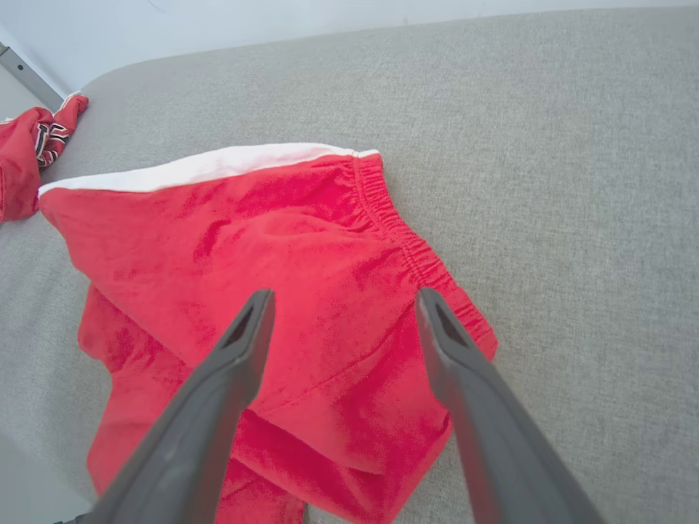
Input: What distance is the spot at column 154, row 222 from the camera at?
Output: 21.4 cm
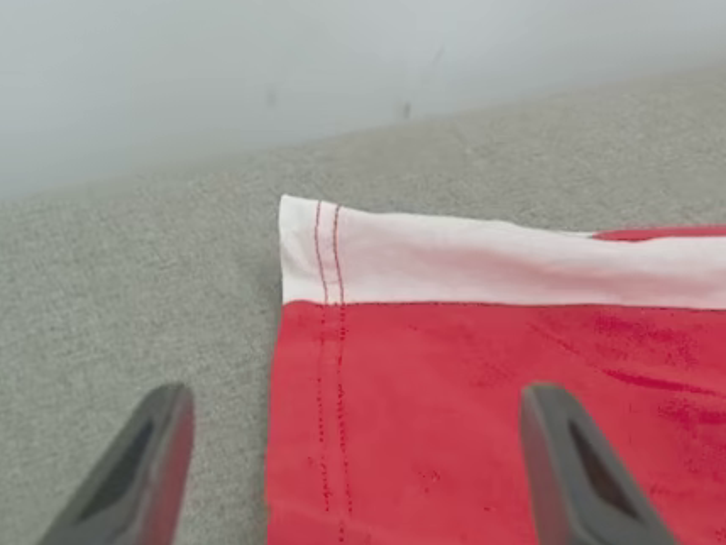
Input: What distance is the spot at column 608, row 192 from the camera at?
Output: 28.6 cm
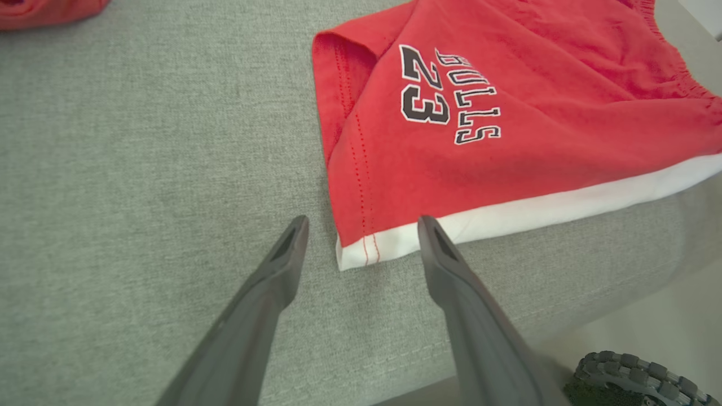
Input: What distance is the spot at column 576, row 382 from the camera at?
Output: 38.2 cm
